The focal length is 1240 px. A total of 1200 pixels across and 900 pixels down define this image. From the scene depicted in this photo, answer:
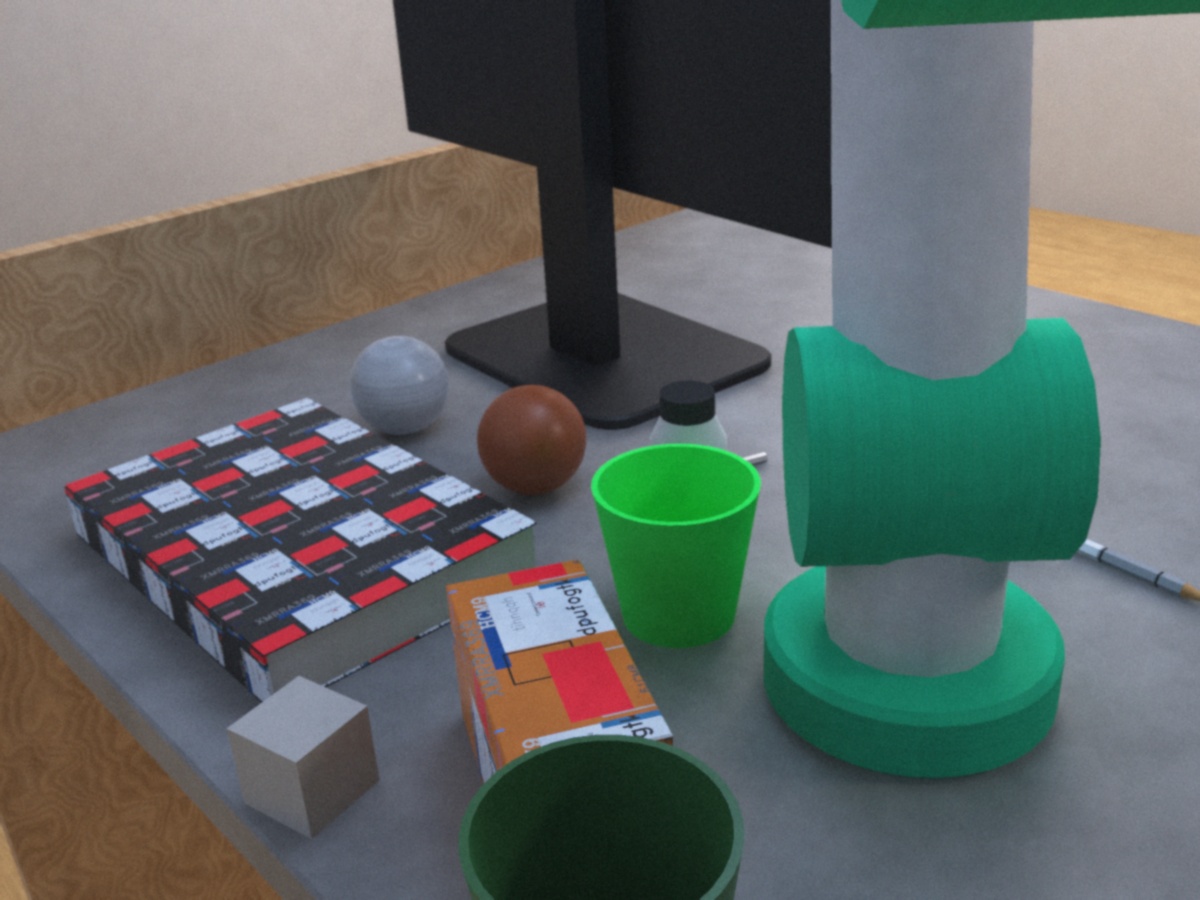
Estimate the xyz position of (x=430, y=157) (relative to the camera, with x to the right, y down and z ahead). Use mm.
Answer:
(-151, -260, 1099)

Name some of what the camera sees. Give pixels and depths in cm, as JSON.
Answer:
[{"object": "cube", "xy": [304, 755], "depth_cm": 49.4}, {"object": "ball", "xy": [399, 385], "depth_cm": 80.3}]

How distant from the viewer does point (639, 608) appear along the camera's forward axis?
0.61m

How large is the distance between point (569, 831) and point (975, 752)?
7.68 inches

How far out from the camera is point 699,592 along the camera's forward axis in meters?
0.59

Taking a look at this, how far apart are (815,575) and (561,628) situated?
6.04 inches

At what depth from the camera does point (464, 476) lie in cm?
78.6

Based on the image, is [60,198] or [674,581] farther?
[60,198]

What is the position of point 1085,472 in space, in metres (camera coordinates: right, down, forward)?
(0.185, 0.009, 0.470)

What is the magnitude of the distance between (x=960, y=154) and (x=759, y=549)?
0.29 m

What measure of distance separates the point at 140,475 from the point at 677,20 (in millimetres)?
427

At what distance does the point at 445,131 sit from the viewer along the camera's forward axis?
1013mm

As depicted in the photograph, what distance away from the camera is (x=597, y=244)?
87.0 cm

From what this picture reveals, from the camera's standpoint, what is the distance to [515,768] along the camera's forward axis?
15.42 inches

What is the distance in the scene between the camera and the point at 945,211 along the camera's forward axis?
1.524 feet

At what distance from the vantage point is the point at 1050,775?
52.0 cm

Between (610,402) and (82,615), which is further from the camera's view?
(610,402)

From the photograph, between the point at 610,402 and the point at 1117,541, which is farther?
the point at 610,402
